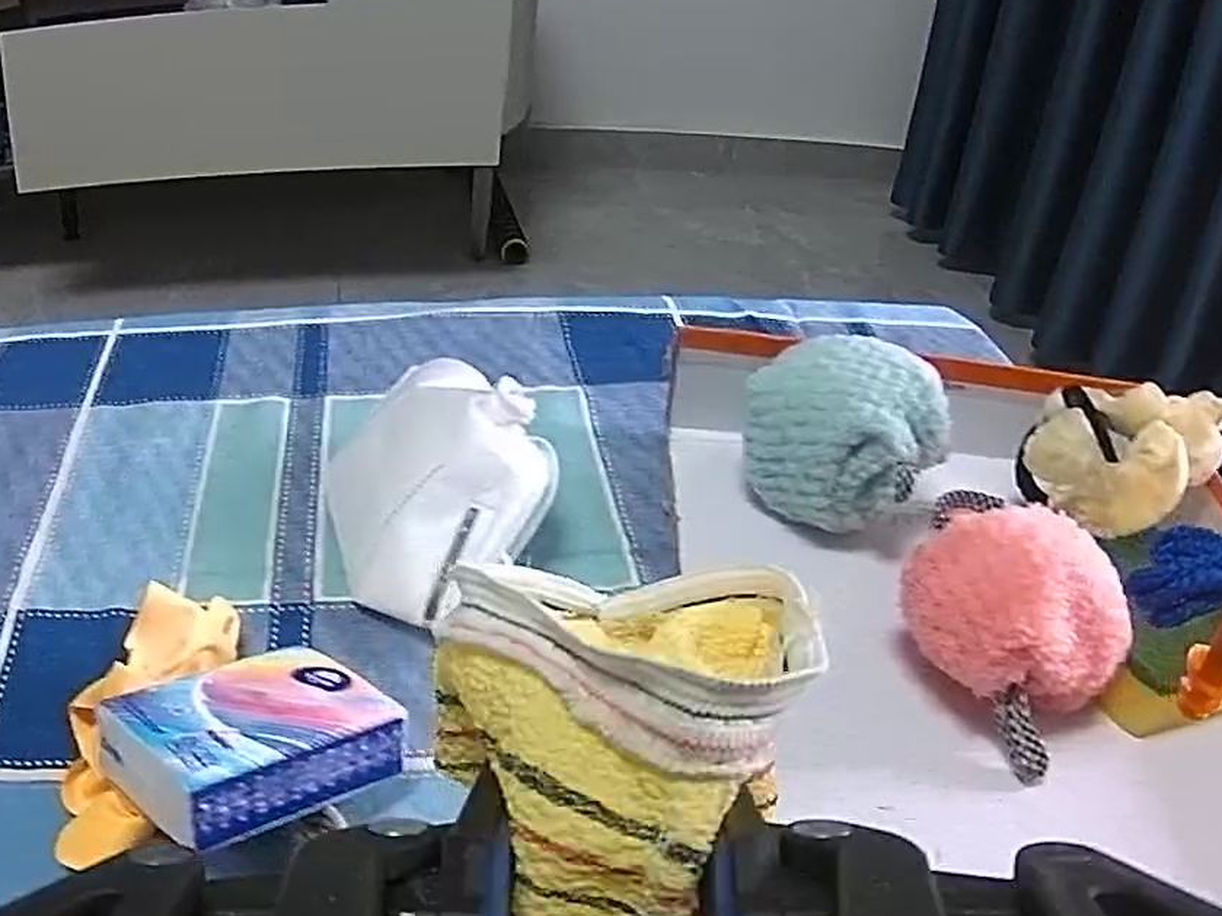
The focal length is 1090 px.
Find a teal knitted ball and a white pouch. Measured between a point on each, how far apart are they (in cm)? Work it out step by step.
Teal knitted ball: at (841, 434), depth: about 38.4 cm
White pouch: at (440, 514), depth: about 36.5 cm
Offset in the image plane: about 14.3 cm
Depth offset = 38.4 - 36.5 = 1.9 cm
Straight-line distance = sqrt(offset in the image plane^2 + depth offset^2) = sqrt(14.3^2 + 1.9^2) = 14.4 cm
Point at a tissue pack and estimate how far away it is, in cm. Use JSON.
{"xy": [251, 740], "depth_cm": 26.4}
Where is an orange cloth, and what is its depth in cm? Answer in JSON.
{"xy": [149, 660], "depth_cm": 30.5}
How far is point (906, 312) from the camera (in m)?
0.60
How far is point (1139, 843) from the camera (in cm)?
31.2
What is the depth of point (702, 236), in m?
1.61
